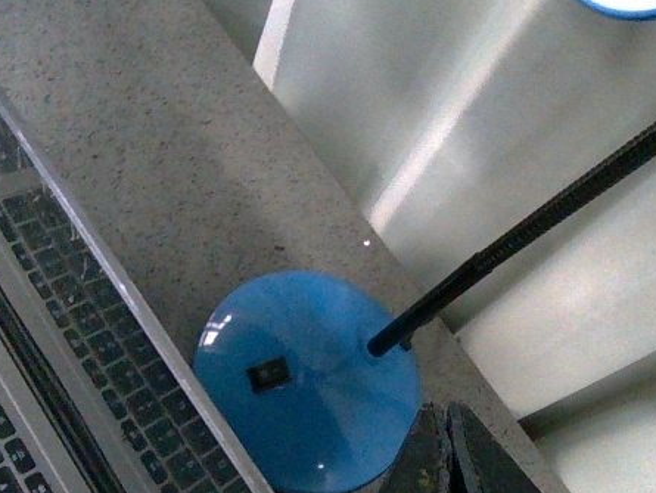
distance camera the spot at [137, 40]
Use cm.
45.8
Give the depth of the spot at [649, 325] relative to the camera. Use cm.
28.8
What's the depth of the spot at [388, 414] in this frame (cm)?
33.9
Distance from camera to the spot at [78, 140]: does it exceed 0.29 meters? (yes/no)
Yes.
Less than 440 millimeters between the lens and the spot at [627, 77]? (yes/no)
Yes.
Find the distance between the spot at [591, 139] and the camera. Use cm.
30.5
